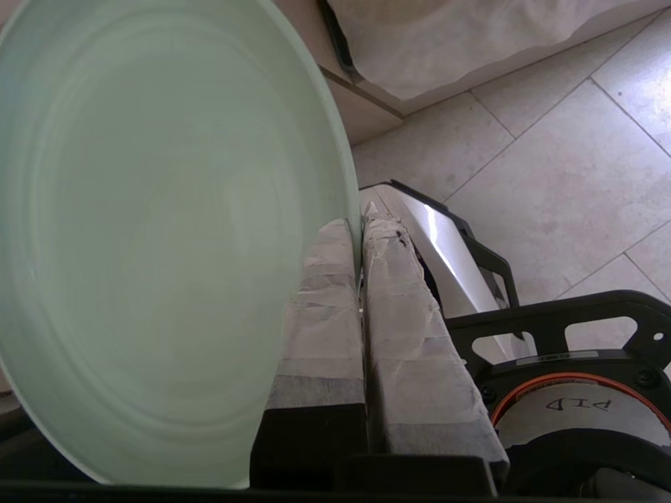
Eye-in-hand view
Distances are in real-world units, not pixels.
how far between the point at (620,240) and the point at (279,155)
99 centimeters
Check: the point at (231,203) nearer than 37 centimeters to camera?
yes
Of the point at (620,240) and the point at (228,194), which is a longer way from the camera?
the point at (620,240)
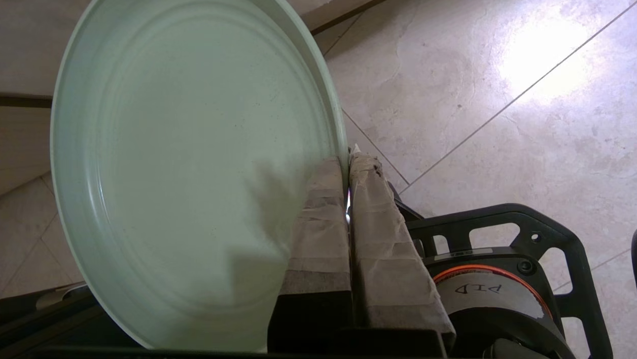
how far between the point at (435,191) and the point at (146,99)
59 centimeters
Check: the point at (11,214) nearer than 200 centimeters to camera?
yes
Of the point at (37,187) and the point at (146,99), which is a longer way from the camera?
the point at (37,187)
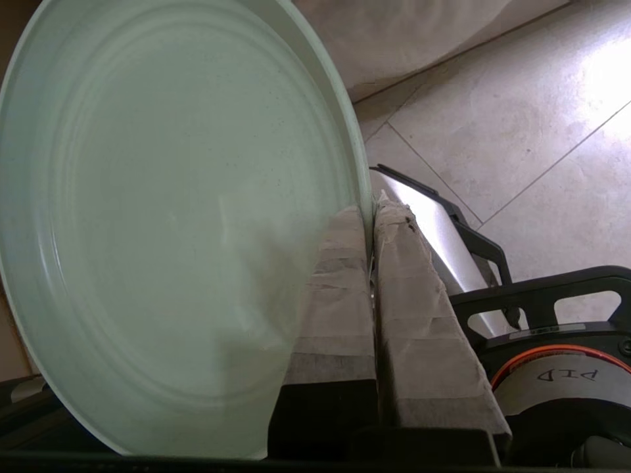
how far between the point at (148,246) and the point at (9,225)
6 centimeters
Check: the point at (9,225) nearer than 9 centimeters to camera?
no
Of the point at (196,58) and the point at (507,41), which is a longer way from the camera?
the point at (507,41)
